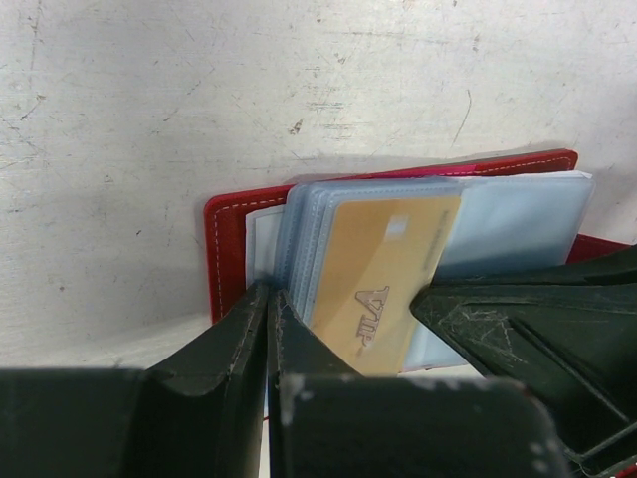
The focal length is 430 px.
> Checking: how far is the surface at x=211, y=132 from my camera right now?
11.8cm
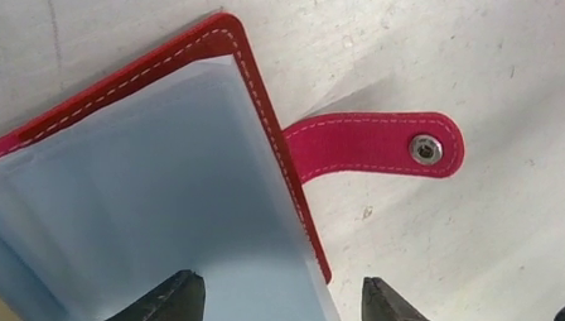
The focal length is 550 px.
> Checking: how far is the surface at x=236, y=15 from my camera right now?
14.4cm
